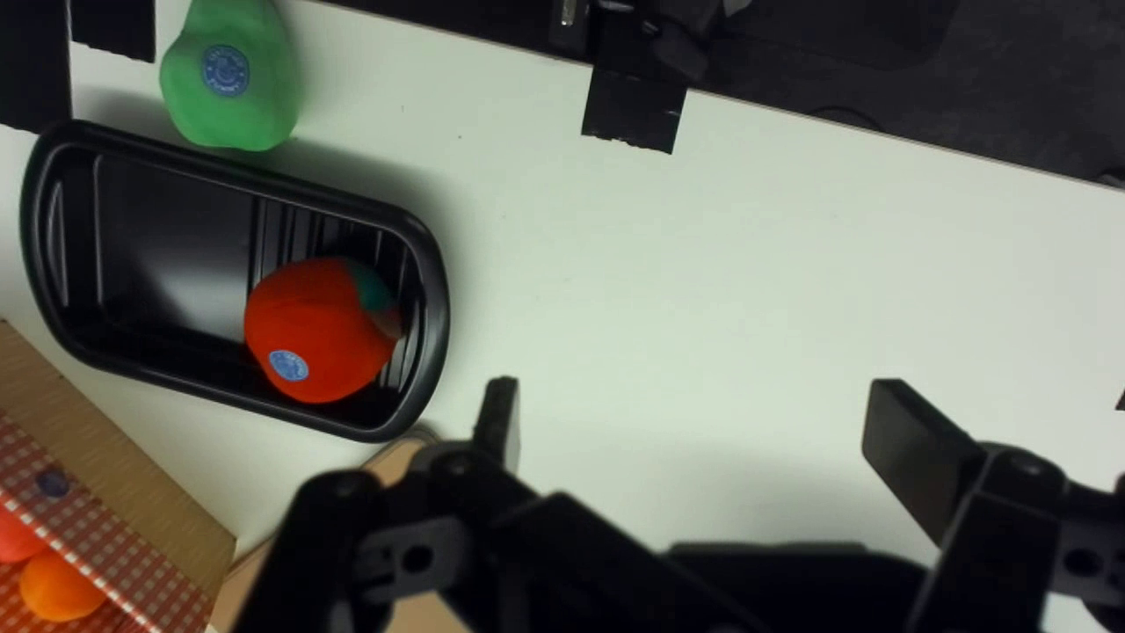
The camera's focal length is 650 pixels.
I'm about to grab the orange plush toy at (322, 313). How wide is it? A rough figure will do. about 7 cm
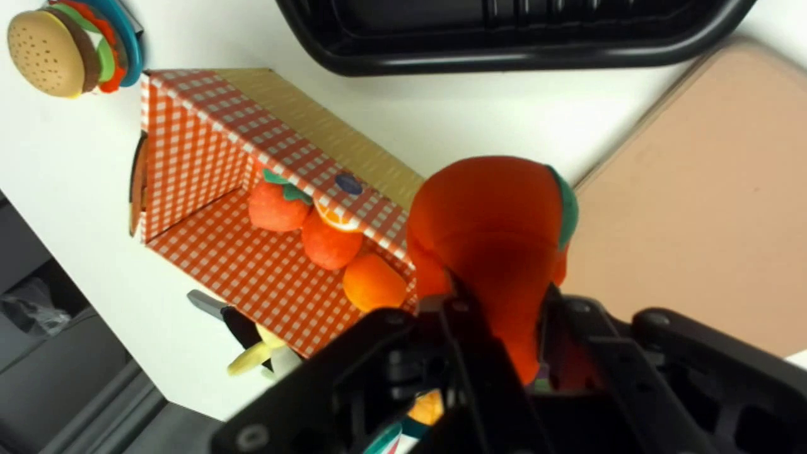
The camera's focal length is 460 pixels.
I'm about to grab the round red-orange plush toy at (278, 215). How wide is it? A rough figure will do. about 5 cm
